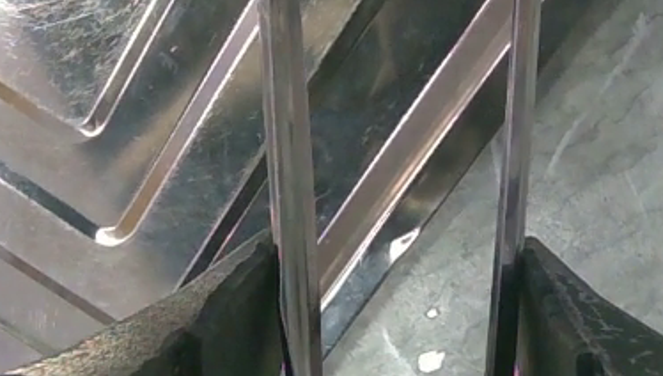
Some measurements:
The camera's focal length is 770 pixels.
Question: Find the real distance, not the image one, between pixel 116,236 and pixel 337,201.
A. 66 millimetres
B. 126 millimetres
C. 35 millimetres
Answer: A. 66 millimetres

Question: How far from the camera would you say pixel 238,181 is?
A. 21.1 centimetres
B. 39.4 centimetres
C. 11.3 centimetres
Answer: A. 21.1 centimetres

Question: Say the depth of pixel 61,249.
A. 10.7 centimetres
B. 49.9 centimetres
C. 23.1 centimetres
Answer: C. 23.1 centimetres

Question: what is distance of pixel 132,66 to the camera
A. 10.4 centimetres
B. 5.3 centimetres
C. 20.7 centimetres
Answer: C. 20.7 centimetres

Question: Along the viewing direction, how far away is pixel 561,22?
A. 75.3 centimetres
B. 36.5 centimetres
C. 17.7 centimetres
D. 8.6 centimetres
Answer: C. 17.7 centimetres

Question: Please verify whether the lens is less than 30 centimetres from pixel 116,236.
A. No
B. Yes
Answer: B. Yes

